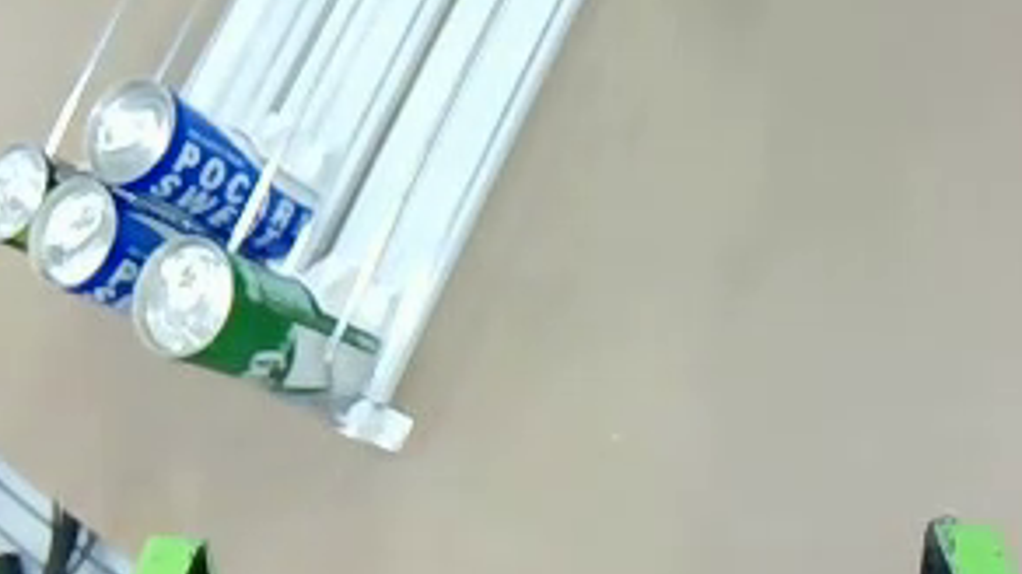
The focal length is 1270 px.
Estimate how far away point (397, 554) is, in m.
0.593
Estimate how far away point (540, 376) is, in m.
0.599
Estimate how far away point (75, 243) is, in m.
0.540
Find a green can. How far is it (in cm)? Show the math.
Pixel: (215, 309)
Opposite edges: (238, 373), (272, 270)
Apparent size = √((272 − 238)² + (373 − 270)²) = 108 px
True size ≈ 4.7 cm
Distance from the camera = focal length × true size ÷ apparent size = 1270 × 4.7 ÷ 108 = 55.3 cm
